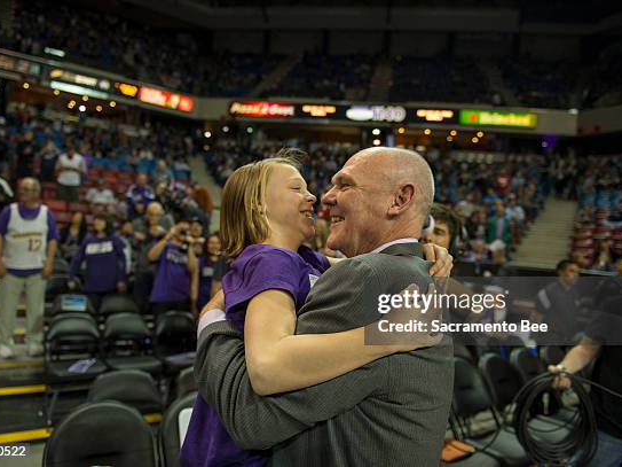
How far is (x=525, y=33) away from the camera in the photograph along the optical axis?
24.5 m

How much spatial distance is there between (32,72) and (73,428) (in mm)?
16615

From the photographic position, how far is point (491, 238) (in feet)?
31.8

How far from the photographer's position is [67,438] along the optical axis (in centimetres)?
224

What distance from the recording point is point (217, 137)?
19.0m

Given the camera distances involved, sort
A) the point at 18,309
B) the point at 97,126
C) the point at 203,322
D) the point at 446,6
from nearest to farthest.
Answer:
the point at 203,322, the point at 18,309, the point at 97,126, the point at 446,6

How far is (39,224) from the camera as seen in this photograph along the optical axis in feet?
16.4

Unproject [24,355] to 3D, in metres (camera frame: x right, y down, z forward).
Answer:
(-2.81, 1.19, 5.10)

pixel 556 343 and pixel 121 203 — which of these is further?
pixel 121 203

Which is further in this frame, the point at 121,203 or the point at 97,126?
the point at 97,126

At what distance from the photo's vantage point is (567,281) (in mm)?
1369

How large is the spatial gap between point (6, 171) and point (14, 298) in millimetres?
6139

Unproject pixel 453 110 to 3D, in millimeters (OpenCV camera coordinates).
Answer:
(5204, -4494, 19366)

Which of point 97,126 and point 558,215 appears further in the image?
point 97,126

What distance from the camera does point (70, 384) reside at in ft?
14.0

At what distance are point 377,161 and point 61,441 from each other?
1.93m

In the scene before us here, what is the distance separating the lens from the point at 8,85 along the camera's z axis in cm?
1483

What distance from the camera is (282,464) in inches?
41.9

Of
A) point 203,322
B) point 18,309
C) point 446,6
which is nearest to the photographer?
point 203,322

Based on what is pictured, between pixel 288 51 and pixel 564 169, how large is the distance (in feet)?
64.7

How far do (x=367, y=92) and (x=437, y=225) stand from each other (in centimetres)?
2073

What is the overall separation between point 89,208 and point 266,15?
1906 cm

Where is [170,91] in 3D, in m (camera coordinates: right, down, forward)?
(-5.77, -5.81, 21.40)
